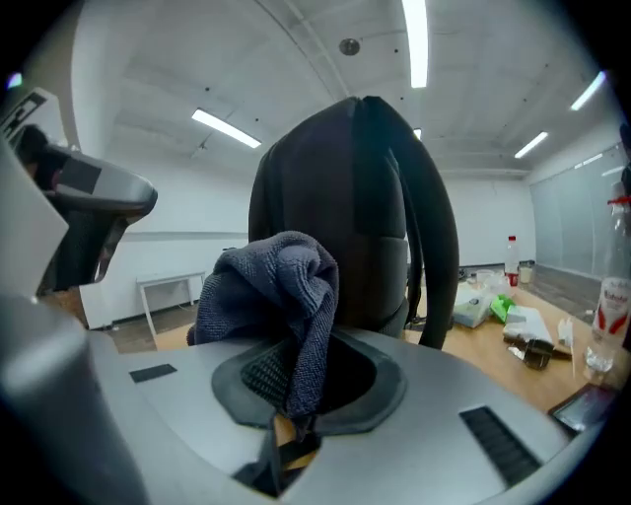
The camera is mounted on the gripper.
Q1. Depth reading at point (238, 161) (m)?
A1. 3.14 meters

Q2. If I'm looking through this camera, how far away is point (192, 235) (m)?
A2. 2.62 meters

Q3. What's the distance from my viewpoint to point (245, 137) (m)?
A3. 1.97 meters

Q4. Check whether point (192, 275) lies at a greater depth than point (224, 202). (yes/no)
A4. no

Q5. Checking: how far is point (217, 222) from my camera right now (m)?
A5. 3.08 meters

